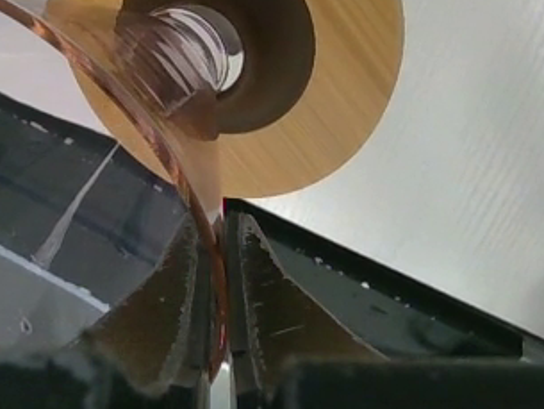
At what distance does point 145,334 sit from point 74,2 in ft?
0.56

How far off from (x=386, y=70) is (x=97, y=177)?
9.4cm

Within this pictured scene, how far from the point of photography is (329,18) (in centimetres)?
21.3

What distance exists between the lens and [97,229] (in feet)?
0.66

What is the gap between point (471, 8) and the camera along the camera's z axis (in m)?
0.34

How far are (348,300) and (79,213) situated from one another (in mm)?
274

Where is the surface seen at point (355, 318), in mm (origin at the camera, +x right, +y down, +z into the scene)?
(52, 71, 453)

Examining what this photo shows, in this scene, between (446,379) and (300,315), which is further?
(300,315)

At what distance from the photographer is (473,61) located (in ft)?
1.14

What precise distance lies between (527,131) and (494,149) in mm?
19

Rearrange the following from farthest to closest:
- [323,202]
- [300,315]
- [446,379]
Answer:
[323,202] → [300,315] → [446,379]

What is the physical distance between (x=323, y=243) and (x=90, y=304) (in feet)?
0.84

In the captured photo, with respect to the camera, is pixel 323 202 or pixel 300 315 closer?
pixel 300 315

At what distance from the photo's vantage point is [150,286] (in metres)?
0.10

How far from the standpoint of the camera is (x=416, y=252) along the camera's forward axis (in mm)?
417

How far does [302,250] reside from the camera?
443 mm

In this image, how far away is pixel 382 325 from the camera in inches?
17.67

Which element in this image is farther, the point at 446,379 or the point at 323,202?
the point at 323,202

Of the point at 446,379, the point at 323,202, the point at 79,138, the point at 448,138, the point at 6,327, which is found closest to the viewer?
the point at 446,379

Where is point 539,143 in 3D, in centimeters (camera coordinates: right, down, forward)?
(13.4, -3.1, 35.9)

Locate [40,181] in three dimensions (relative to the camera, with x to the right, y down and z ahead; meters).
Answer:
(-0.069, -0.007, 0.203)

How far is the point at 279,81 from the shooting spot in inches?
8.94
